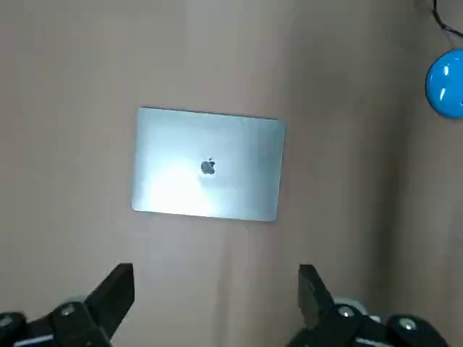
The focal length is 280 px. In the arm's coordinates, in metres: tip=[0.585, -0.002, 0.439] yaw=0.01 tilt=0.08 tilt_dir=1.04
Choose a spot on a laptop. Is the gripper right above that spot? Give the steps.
Laptop: at (208, 165)
Spot straight below the gripper: (224, 189)
Gap right in the image ≈ -0.033 m
Gap up in the image ≈ 0.049 m
Image right, in the arm's axes = (cos(yaw), sin(yaw)) = (cos(0.01), sin(0.01)) = (1.000, 0.010)
Image up, in the arm's axes = (-sin(yaw), cos(yaw)) = (-0.010, 1.000)
Move = gap right · image right + gap up · image up = -0.033 · (1.000, 0.010) + 0.049 · (-0.010, 1.000) = (-0.033, 0.049) m
Goal = tip + move = (0.585, -0.002) + (-0.033, 0.049) = (0.552, 0.047) m
Length of the move = √((-0.033)² + 0.049²) = 0.059 m
Lined up (within 0.02 m)? 0.059 ≥ 0.02, so no
